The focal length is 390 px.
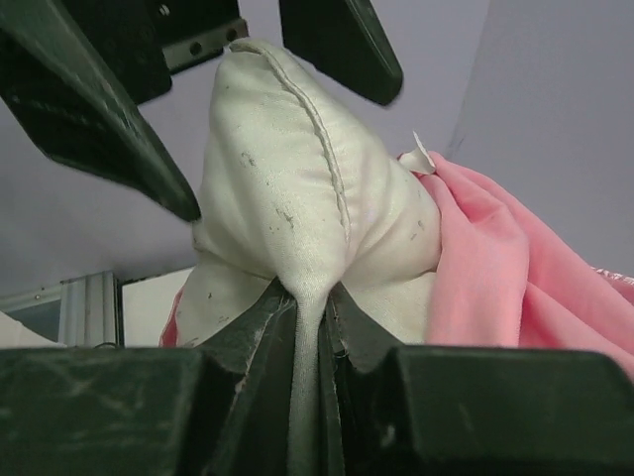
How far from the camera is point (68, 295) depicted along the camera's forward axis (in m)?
0.709

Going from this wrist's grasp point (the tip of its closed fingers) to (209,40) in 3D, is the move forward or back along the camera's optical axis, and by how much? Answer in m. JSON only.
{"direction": "forward", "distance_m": 0.042}

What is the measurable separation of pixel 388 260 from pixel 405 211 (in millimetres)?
22

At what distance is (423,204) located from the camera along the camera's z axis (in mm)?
172

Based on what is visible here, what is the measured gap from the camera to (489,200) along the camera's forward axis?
185 millimetres

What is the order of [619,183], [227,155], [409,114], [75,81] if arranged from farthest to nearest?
[409,114], [619,183], [227,155], [75,81]

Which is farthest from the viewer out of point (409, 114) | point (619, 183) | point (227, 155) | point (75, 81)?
point (409, 114)

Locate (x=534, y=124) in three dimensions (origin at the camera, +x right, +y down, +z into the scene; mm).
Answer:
(367, -184, 643)

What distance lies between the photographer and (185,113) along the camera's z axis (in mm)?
596

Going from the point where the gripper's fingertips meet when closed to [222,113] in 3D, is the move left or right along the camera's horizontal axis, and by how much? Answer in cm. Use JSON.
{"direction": "left", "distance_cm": 3.5}

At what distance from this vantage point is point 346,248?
0.420 ft

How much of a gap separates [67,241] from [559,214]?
84.0cm

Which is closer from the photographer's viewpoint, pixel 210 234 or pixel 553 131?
pixel 210 234

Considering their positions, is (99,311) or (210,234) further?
(99,311)

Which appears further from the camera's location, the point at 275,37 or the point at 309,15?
the point at 275,37

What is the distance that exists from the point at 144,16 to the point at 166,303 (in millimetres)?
623

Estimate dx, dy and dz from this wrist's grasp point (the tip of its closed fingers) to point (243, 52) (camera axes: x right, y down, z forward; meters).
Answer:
(-0.029, -0.101, 0.024)

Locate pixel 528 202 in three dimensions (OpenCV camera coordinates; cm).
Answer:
(38.3, -5.8, 69.2)

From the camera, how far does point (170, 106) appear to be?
0.581 meters

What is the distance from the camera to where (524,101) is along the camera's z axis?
64.8 centimetres

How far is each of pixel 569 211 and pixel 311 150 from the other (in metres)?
0.634

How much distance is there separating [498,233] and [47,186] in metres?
0.657

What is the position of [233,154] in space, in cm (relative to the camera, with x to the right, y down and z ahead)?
(-3.0, -3.0, 14.5)

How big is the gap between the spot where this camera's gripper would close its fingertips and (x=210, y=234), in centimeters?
4.4

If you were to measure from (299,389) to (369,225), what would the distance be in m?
0.067

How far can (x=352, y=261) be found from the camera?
0.438ft

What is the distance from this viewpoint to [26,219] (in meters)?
0.619
